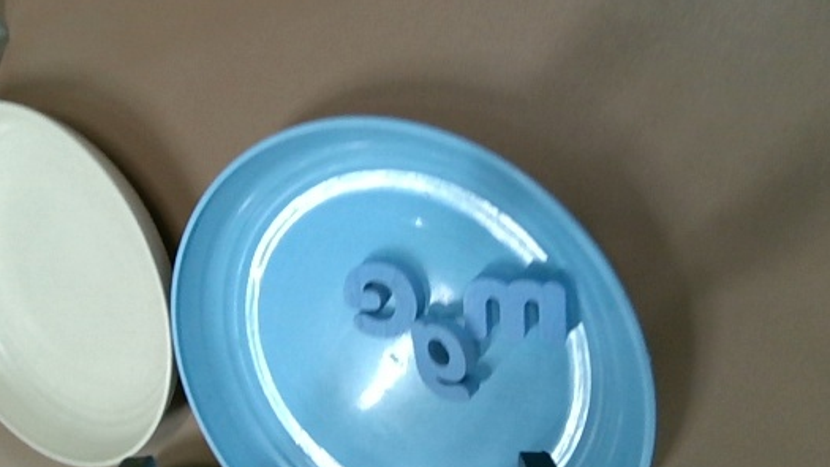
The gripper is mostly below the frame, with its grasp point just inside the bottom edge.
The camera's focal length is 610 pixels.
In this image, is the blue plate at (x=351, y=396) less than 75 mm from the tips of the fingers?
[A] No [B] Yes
[A]

